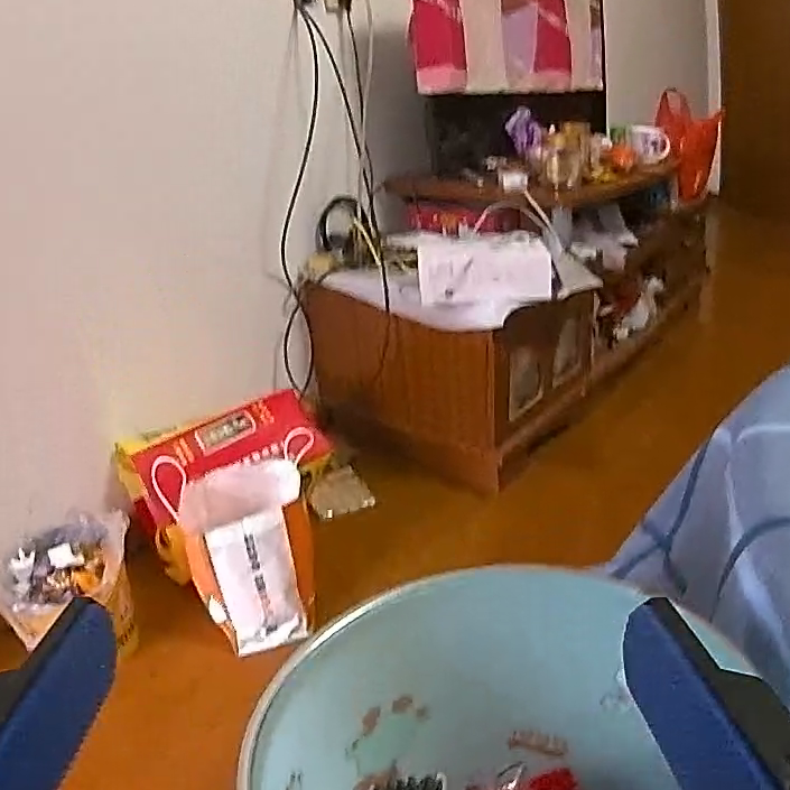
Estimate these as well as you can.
**What's the actual width across the paper bag at (245, 524)?
A. 19 cm
B. 13 cm**
A

**please estimate depth for the paper bag at (245, 524)
A. 166 cm
B. 98 cm**
B

**From end to end, how long is the paper bag at (245, 524)?
A. 30 cm
B. 65 cm**
A

